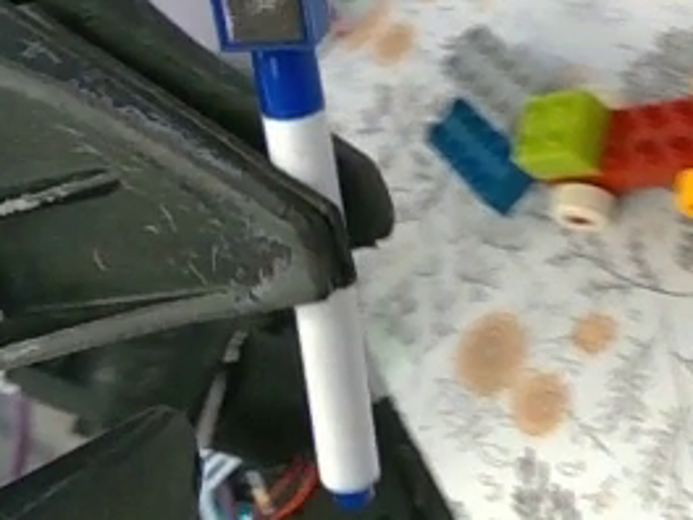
- the surface at (192,95) observed depth: 17.7cm
- dist the surface at (426,140) to the surface at (192,95): 43.3cm
- less depth (the surface at (108,232) vs the surface at (297,411)): The surface at (108,232)
- the surface at (460,169) camera depth: 54.8cm
- larger camera distance the surface at (426,140) or the surface at (660,424): The surface at (426,140)
- distance camera to the surface at (555,224): 51.9cm
